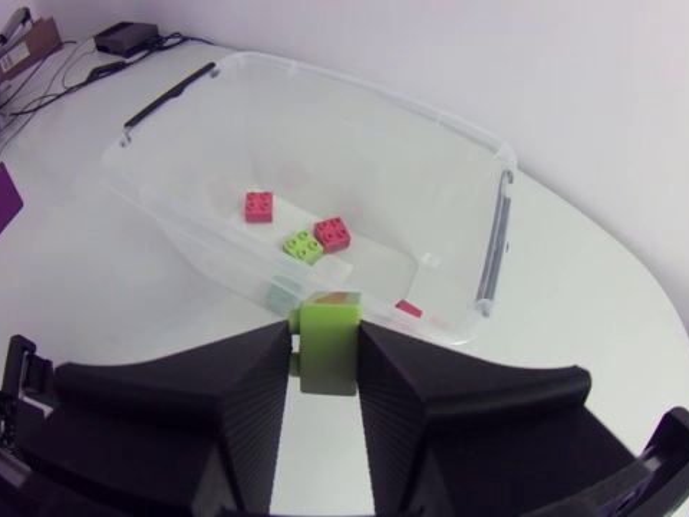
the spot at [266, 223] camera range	38 centimeters
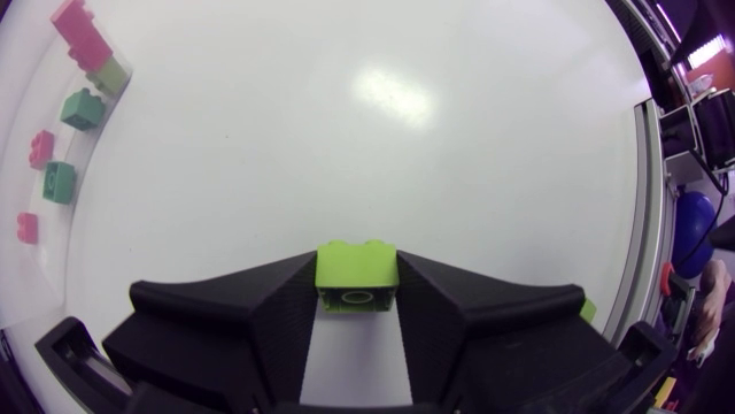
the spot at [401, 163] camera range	14 centimeters
